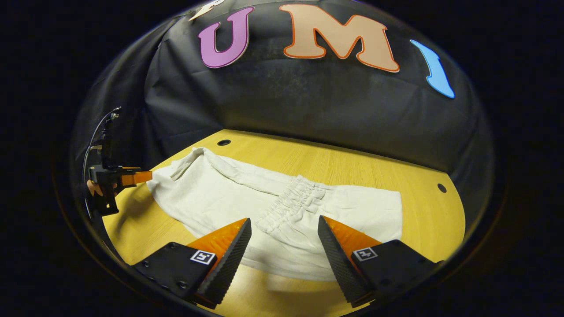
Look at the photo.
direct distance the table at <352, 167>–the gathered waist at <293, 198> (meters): 0.254
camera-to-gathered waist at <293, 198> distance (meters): 0.230
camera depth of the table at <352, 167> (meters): 0.387
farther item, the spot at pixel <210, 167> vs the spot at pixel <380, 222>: spot at pixel <210, 167>
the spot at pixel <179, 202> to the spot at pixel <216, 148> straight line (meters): 0.312
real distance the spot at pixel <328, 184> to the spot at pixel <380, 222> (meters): 0.168
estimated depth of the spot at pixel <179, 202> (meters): 0.247
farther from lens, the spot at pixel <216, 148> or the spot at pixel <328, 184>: spot at pixel <216, 148>
